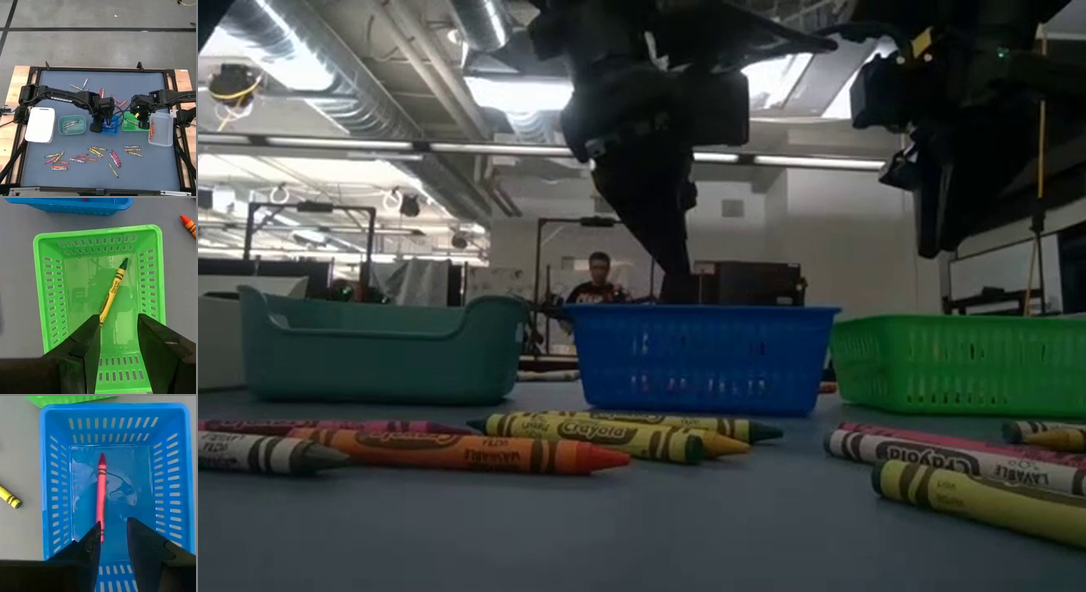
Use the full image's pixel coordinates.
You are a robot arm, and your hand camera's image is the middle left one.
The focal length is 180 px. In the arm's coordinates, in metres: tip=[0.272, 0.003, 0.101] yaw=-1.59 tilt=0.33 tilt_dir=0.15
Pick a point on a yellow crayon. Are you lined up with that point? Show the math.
Yellow crayon: pixel (111, 292)
Spot straight below the gripper: (115, 308)
Offset right in the image ≈ -0.004 m
Offset up in the image ≈ 0.018 m
Image right, in the arm's axes = (cos(yaw), sin(yaw)) = (cos(-1.59), sin(-1.59)) = (-0.019, -1.000)
Image up, in the arm's axes = (-sin(yaw), cos(yaw)) = (1.000, -0.019)
Move = offset right × image right + offset up × image up = -0.004 × (-0.019, -1.000) + 0.018 × (1.000, -0.019) = (0.018, 0.004) m
New position = tip + move = (0.272, 0.003) + (0.018, 0.004) = (0.290, 0.007) m
Length of the move = √(0.018² + 0.004²) = 0.018 m
Lined up (within 0.02 m)? 0.018 < 0.02, so yes
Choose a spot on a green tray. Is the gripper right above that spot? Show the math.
Green tray: pixel (45, 296)
Spot straight below the gripper: (115, 308)
Offset right in the image ≈ -0.065 m
Offset up in the image ≈ 0.016 m
Image right, in the arm's axes = (cos(yaw), sin(yaw)) = (cos(-1.59), sin(-1.59)) = (-0.019, -1.000)
Image up, in the arm's axes = (-sin(yaw), cos(yaw)) = (1.000, -0.019)
Move = offset right × image right + offset up × image up = -0.065 × (-0.019, -1.000) + 0.016 × (1.000, -0.019) = (0.017, 0.065) m
New position = tip + move = (0.272, 0.003) + (0.017, 0.065) = (0.289, 0.068) m
Length of the move = √(0.017² + 0.065²) = 0.067 m
Lined up (within 0.02 m)? 0.067 ≥ 0.02, so no
